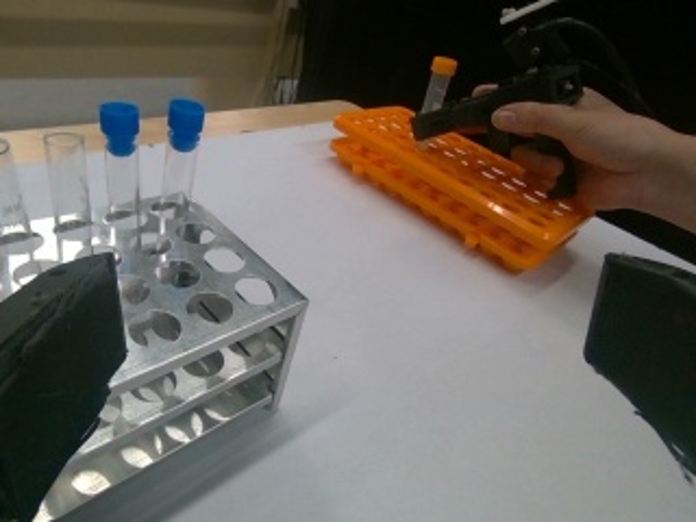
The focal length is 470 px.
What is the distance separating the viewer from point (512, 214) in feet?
1.32

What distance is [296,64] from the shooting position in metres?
1.90

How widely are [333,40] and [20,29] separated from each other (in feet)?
2.94

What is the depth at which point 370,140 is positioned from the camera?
1.519 feet

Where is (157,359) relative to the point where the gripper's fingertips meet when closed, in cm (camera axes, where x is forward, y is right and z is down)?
(4.5, -6.5, 3.2)

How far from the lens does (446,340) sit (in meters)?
0.33

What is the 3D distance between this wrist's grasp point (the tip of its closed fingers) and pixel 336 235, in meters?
0.28

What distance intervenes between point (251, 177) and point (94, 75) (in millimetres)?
1341

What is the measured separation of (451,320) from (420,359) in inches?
2.06

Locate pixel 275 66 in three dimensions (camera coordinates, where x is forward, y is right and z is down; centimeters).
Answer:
(185.5, -29.1, -77.4)

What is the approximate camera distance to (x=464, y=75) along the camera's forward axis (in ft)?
4.21

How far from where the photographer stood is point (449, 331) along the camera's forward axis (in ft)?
1.10

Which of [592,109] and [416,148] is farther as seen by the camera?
[416,148]

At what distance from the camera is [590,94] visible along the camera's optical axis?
15.95 inches

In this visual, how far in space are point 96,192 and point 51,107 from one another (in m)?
1.36

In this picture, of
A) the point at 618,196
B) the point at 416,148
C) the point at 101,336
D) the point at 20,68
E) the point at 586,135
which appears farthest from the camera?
the point at 20,68

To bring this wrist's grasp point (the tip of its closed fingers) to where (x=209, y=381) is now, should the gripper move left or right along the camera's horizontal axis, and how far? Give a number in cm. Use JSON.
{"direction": "left", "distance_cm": 5.7}

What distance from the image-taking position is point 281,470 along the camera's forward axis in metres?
0.22

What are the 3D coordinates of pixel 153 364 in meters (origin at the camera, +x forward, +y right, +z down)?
(0.155, -0.066, 0.035)

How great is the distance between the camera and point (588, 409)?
0.31 meters

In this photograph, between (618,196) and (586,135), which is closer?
(586,135)

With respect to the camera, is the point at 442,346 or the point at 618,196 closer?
the point at 442,346

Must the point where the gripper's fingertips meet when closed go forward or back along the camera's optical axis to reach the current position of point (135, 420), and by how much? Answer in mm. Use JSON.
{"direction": "forward", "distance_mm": 56}

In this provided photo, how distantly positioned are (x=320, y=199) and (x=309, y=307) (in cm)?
15.2

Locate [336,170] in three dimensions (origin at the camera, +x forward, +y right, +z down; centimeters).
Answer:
(49.3, -1.3, -9.4)

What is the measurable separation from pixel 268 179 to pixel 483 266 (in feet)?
0.69

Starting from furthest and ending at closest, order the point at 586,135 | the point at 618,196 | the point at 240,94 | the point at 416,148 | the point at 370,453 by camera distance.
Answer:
the point at 240,94 → the point at 416,148 → the point at 618,196 → the point at 586,135 → the point at 370,453
